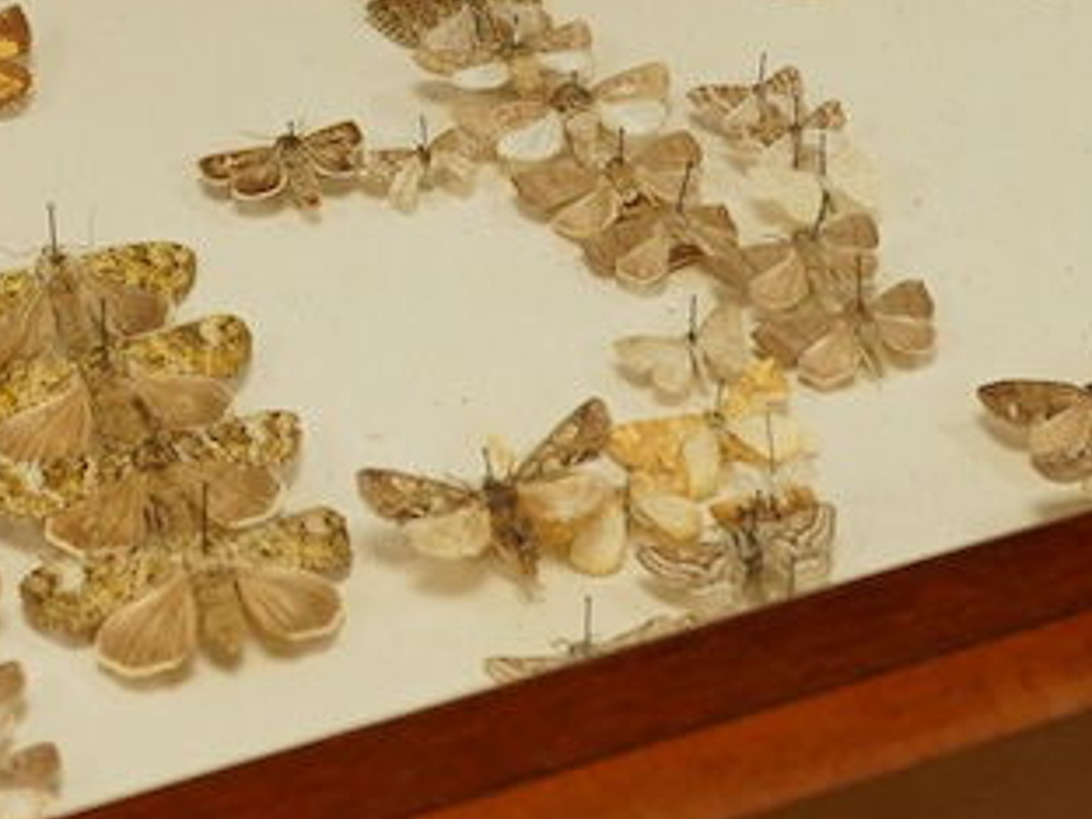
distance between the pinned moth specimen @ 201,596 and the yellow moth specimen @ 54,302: 56 millimetres
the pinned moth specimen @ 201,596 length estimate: 41 millimetres
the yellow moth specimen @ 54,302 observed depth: 707 millimetres
